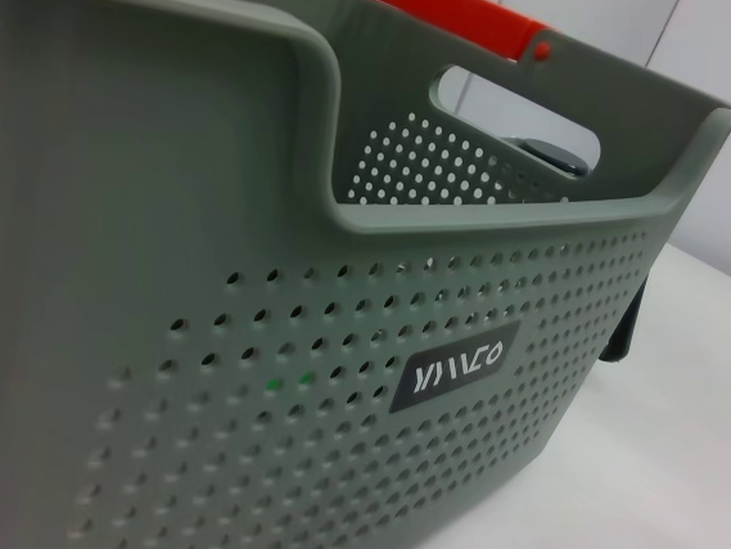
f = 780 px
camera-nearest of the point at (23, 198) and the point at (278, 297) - The point at (23, 198).
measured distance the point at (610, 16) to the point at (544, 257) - 24 inches.
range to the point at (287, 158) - 6 inches.
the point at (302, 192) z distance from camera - 6 inches.
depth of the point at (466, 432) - 11 inches.
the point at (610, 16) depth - 30 inches.
